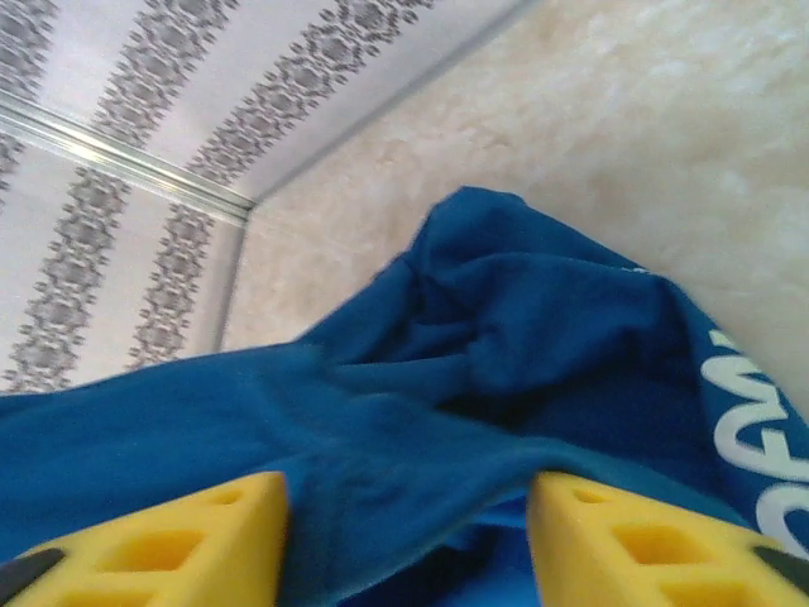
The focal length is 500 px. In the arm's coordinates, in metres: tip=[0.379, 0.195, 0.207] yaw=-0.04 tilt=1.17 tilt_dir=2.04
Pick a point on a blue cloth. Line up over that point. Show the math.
Blue cloth: at (512, 350)
Spot straight below the gripper: (408, 496)
Gap right in the picture ≈ -0.070 m (measured in the arm's xy plane; from this camera angle, the point appears right of the landing spot)
Gap up in the picture ≈ 0.088 m
Picture right, in the arm's axes = (cos(yaw), sin(yaw)) = (cos(-0.04), sin(-0.04)) = (0.999, -0.040)
Picture up, in the arm's axes = (-sin(yaw), cos(yaw)) = (0.040, 0.999)
Move = gap right × picture right + gap up × picture up = -0.070 × (0.999, -0.040) + 0.088 × (0.040, 0.999) = (-0.066, 0.091) m
New position = tip + move = (0.379, 0.195) + (-0.066, 0.091) = (0.313, 0.286) m
Distance to move = √((-0.066)² + 0.091²) = 0.112 m
Lined up to begin with (within 0.02 m)? 0.112 ≥ 0.02, so no
